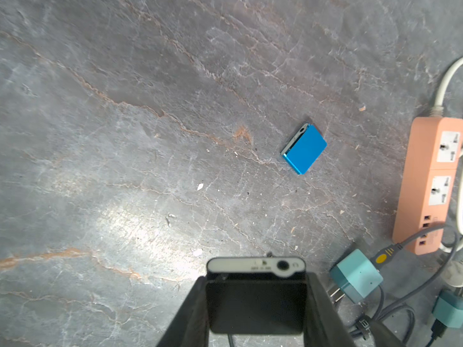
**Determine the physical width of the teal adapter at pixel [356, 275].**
4.6 cm.

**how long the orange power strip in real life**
12.5 cm.

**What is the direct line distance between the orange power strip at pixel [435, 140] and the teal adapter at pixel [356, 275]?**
16.6 cm.

